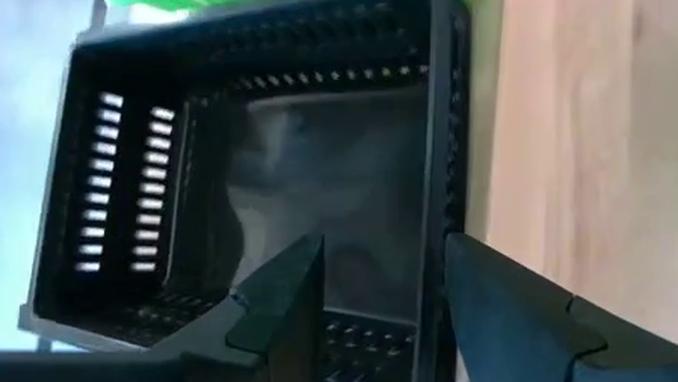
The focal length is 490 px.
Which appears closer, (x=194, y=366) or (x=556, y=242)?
(x=194, y=366)

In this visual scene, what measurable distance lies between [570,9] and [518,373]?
30.8 centimetres

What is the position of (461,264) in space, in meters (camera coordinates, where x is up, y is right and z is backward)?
(-0.014, 0.024, -0.094)

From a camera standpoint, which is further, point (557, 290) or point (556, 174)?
point (556, 174)

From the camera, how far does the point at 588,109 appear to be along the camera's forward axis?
0.995 ft

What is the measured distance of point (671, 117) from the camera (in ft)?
0.93

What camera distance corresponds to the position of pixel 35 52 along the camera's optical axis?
1.91m

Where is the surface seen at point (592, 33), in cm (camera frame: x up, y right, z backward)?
(10.1, 16.4, -30.6)

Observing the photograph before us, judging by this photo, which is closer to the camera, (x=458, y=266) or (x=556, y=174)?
(x=458, y=266)

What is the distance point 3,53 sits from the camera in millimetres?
1991

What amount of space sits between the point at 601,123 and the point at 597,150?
1.7cm

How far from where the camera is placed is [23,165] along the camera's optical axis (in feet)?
6.12

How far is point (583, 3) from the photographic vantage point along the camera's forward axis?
310mm

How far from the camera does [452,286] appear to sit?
10.1cm

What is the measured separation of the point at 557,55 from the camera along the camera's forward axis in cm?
31.4

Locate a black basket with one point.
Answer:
[257,183]

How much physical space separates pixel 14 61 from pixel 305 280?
2.34m

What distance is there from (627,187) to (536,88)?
8.4 cm
